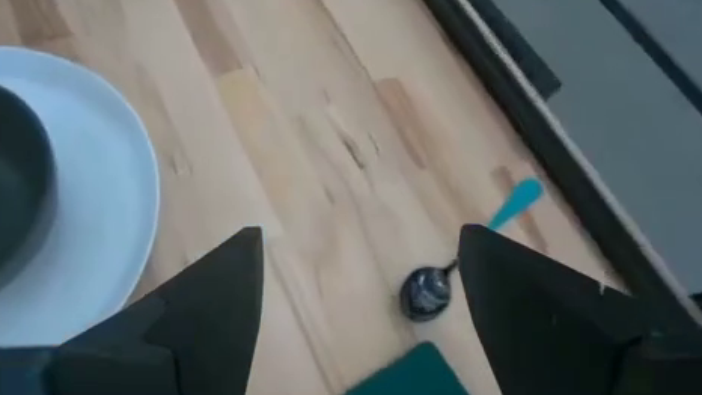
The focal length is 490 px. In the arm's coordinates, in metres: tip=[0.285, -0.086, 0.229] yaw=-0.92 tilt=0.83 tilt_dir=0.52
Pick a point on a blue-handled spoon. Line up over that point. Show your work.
Blue-handled spoon: at (427, 290)
Going straight down, the gripper lands at: (278, 349)
Offset right in the image ~ 0.103 m
Offset up in the image ~ 0.040 m
Image right, in the arm's axes = (cos(yaw), sin(yaw)) = (cos(-0.92), sin(-0.92)) = (0.606, -0.796)
Image up, in the arm's axes = (-sin(yaw), cos(yaw)) = (0.796, 0.606)
Move = offset right * image right + offset up * image up = 0.103 * (0.606, -0.796) + 0.040 * (0.796, 0.606) = (0.094, -0.058) m
New position = tip + move = (0.285, -0.086) + (0.094, -0.058) = (0.379, -0.144) m
Distance to move = sqrt(0.094**2 + (-0.058)**2) = 0.110 m
Lined up to begin with (within 0.02 m)? 0.110 >= 0.02, so no
